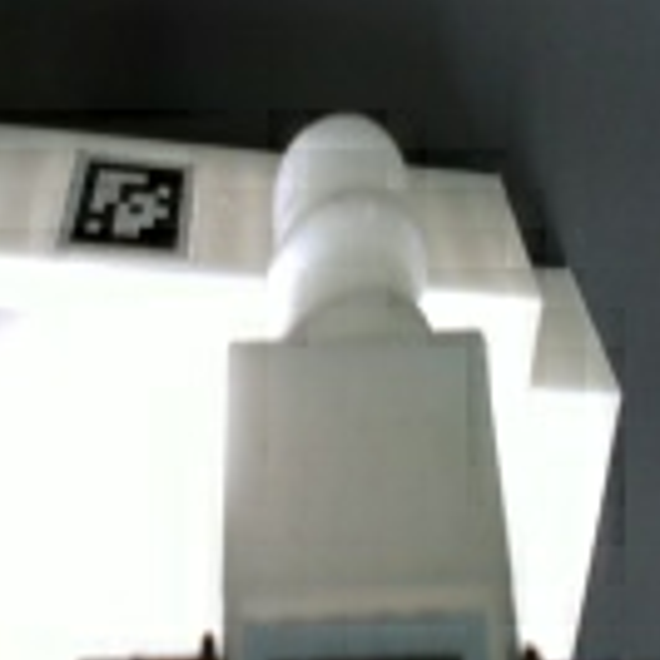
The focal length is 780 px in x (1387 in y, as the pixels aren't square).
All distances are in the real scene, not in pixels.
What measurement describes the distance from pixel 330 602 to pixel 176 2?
105 mm

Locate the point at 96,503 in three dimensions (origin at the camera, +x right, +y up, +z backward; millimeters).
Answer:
(-58, -24, -195)

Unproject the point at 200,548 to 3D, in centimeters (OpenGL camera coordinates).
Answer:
(-3.3, -3.2, -20.3)

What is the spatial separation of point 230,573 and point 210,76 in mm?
101

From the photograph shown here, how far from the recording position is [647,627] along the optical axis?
224 millimetres

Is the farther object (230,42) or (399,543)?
(230,42)

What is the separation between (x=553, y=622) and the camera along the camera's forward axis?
18.3 centimetres

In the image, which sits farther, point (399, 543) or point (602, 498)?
point (602, 498)

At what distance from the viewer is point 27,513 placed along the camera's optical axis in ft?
0.637

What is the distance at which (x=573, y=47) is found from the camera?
0.171 m

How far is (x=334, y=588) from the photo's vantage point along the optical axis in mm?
75

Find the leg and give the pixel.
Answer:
(359, 399)

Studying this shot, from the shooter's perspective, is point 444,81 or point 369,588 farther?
point 444,81

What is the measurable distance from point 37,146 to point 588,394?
0.117 meters

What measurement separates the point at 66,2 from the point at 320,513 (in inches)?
4.24

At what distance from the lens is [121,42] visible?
0.162 meters

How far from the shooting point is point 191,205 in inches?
6.23

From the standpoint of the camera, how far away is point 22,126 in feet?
0.542
